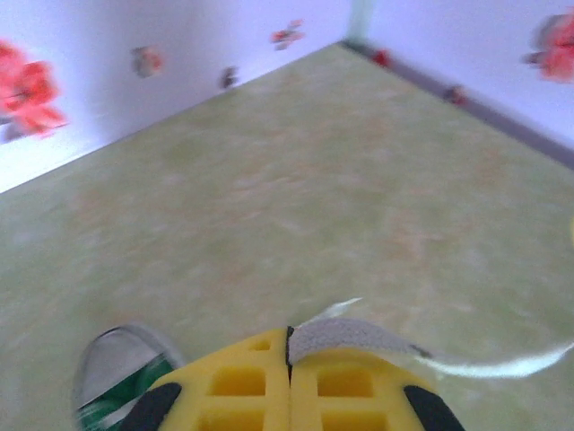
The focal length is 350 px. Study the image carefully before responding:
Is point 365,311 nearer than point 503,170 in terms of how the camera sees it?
Yes

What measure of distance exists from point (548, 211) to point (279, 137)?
0.39 m

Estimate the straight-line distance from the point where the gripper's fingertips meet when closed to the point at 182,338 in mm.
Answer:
290

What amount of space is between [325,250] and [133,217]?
24.0cm

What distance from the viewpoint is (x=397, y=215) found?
46.0 centimetres

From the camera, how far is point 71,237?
415 millimetres

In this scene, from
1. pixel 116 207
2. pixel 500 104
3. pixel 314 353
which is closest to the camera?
pixel 314 353

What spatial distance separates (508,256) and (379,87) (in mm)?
368

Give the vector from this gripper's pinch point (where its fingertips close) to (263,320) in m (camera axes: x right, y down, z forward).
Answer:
(-0.026, 0.079, 0.270)

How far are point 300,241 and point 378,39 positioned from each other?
1.710ft

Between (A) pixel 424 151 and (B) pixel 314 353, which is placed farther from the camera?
(A) pixel 424 151

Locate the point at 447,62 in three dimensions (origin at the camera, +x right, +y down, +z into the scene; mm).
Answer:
(296, -281, 644)

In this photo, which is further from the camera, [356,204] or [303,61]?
[303,61]

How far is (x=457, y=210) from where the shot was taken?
1.540 ft

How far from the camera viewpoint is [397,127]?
1.873ft

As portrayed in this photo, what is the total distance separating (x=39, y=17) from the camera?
0.37 metres

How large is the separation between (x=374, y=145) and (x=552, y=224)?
10.25 inches

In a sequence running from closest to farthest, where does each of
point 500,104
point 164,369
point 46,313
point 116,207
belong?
point 164,369
point 46,313
point 116,207
point 500,104

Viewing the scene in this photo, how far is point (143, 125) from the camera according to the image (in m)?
0.54

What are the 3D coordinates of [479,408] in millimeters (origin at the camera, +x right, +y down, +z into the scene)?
(178, 179, 323)

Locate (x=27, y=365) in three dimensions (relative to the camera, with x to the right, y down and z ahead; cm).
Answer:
(-24.4, 14.1, 32.7)

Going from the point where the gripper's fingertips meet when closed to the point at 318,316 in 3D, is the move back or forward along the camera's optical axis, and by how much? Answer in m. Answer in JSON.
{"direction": "forward", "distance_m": 0.274}

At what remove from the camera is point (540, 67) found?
54.3cm

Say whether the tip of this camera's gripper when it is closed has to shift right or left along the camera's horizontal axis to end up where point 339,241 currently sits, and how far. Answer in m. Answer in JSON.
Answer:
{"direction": "right", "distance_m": 0.063}

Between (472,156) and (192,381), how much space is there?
573mm

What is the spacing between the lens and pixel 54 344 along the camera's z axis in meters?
0.34

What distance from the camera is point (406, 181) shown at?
49.8 centimetres
